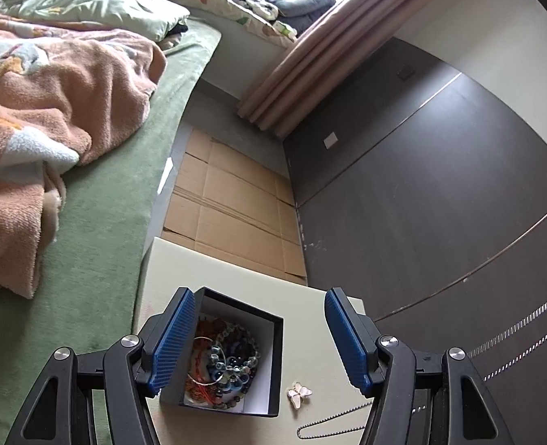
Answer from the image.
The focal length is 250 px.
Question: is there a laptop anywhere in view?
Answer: No, no laptop.

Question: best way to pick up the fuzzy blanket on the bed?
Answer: Pinch a loose fold and lift slowly.

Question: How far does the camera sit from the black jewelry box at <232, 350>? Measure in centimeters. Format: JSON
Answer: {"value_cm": 23.5}

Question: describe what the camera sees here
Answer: A two-fingered gripper is over a pale surface with an open dark box of beads and jewelry and a small shiny charm beside it, with a green-covered bed, a patterned blanket, flattened cardboard and a dark panel around it.

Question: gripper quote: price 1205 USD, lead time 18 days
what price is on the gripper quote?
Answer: 1205 USD

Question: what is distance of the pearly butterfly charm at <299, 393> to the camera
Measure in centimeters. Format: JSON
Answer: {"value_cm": 28.4}

